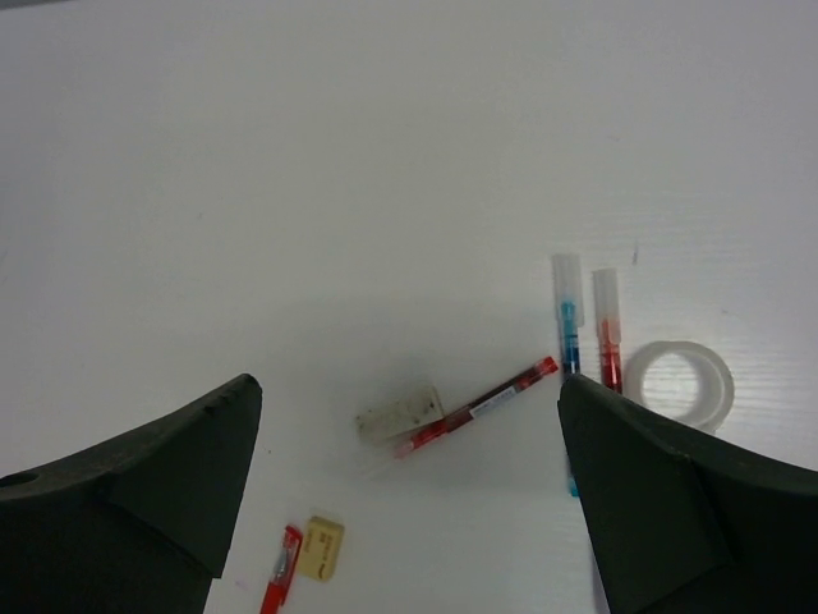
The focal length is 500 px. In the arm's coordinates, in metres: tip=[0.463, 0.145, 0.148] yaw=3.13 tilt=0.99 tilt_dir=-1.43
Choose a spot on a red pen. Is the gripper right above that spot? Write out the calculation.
Red pen: at (279, 582)
Spot straight below the gripper: (473, 381)
Offset right in the picture ≈ -0.126 m
Offset up in the picture ≈ -0.125 m
Picture right, in the arm's axes = (cos(yaw), sin(yaw)) = (cos(3.13), sin(3.13)) = (-1.000, 0.012)
Picture up, in the arm's axes = (-sin(yaw), cos(yaw)) = (-0.012, -1.000)
Move = offset right * picture right + offset up * picture up = -0.126 * (-1.000, 0.012) + (-0.125) * (-0.012, -1.000) = (0.128, 0.123) m
Goal = tip + move = (0.463, 0.145) + (0.128, 0.123) = (0.591, 0.268) m
Distance to move = sqrt(0.128^2 + 0.123^2) = 0.178 m
Lined up (within 0.02 m)? 0.178 >= 0.02, so no
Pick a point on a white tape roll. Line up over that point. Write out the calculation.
White tape roll: at (708, 412)
Spot straight below the gripper: (473, 381)
Offset right in the picture ≈ 0.127 m
Offset up in the picture ≈ -0.018 m
Picture right, in the arm's axes = (cos(yaw), sin(yaw)) = (cos(3.13), sin(3.13)) = (-1.000, 0.012)
Picture up, in the arm's axes = (-sin(yaw), cos(yaw)) = (-0.012, -1.000)
Move = offset right * picture right + offset up * picture up = 0.127 * (-1.000, 0.012) + (-0.018) * (-0.012, -1.000) = (-0.127, 0.020) m
Goal = tip + move = (0.463, 0.145) + (-0.127, 0.020) = (0.336, 0.165) m
Distance to move = sqrt((-0.127)^2 + 0.020^2) = 0.129 m
Lined up before the move (within 0.02 m)? 0.129 >= 0.02, so no
